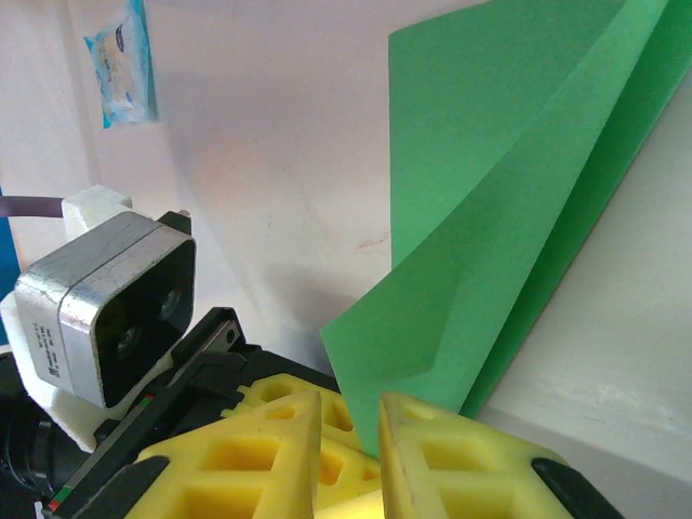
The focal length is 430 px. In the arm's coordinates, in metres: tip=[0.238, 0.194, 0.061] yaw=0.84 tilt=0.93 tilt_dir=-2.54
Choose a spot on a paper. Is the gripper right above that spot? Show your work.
Paper: pixel (510, 91)
Going straight down, the gripper lands at: (462, 358)
Offset right in the picture ≈ 0.000 m
Offset up in the picture ≈ 0.069 m
Picture right, in the arm's axes = (cos(yaw), sin(yaw)) = (cos(0.84), sin(0.84)) = (0.667, 0.745)
Picture up, in the arm's axes = (-sin(yaw), cos(yaw)) = (-0.745, 0.667)
Move = offset right × picture right + offset up × picture up = 0.000 × (0.667, 0.745) + 0.069 × (-0.745, 0.667) = (-0.051, 0.046) m
Target = tip + move = (0.238, 0.194) + (-0.051, 0.046) = (0.187, 0.240) m
Distance to move = √((-0.051)² + 0.046²) = 0.069 m
Lined up (within 0.02 m)? 0.069 ≥ 0.02, so no
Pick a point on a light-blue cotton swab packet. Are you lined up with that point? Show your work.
Light-blue cotton swab packet: pixel (119, 49)
Going straight down, the gripper lands at: (462, 358)
Offset right in the picture ≈ -0.378 m
Offset up in the picture ≈ 0.134 m
Picture right, in the arm's axes = (cos(yaw), sin(yaw)) = (cos(0.84), sin(0.84)) = (0.667, 0.745)
Picture up, in the arm's axes = (-sin(yaw), cos(yaw)) = (-0.745, 0.667)
Move = offset right × picture right + offset up × picture up = -0.378 × (0.667, 0.745) + 0.134 × (-0.745, 0.667) = (-0.352, -0.192) m
Target = tip + move = (0.238, 0.194) + (-0.352, -0.192) = (-0.114, 0.002) m
Distance to move = √((-0.352)² + (-0.192)²) = 0.401 m
Lined up (within 0.02 m)? 0.401 ≥ 0.02, so no
